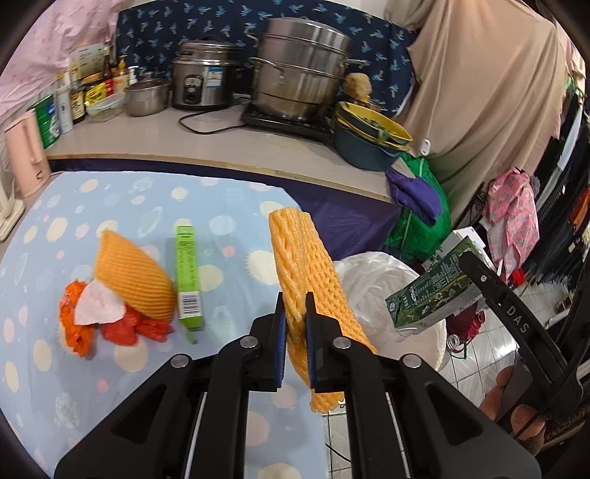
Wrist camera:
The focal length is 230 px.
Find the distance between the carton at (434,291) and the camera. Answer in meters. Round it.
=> 0.18 m
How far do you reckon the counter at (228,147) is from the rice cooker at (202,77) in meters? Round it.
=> 0.32 m
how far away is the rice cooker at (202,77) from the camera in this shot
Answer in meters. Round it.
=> 0.54 m
